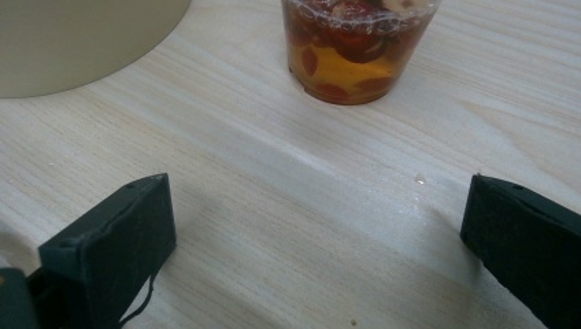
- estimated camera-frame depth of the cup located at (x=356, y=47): 9 cm.
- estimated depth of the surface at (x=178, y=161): 11 cm.
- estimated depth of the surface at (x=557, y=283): 6 cm.
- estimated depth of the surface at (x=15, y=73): 11 cm.
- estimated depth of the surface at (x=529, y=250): 6 cm.
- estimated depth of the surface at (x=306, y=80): 12 cm.
